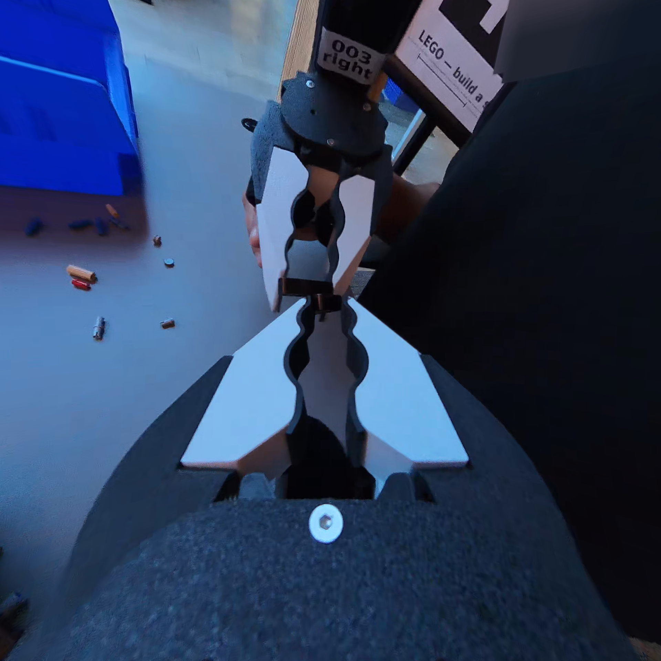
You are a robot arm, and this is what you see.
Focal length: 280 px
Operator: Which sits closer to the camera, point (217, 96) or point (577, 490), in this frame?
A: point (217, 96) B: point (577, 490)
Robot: B
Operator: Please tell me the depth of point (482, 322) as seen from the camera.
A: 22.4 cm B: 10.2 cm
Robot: A
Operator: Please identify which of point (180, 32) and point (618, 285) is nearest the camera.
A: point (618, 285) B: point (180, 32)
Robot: A
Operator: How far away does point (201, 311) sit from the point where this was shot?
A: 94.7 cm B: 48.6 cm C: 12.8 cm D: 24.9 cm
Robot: D
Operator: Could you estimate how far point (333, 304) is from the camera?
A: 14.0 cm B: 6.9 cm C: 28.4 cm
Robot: A
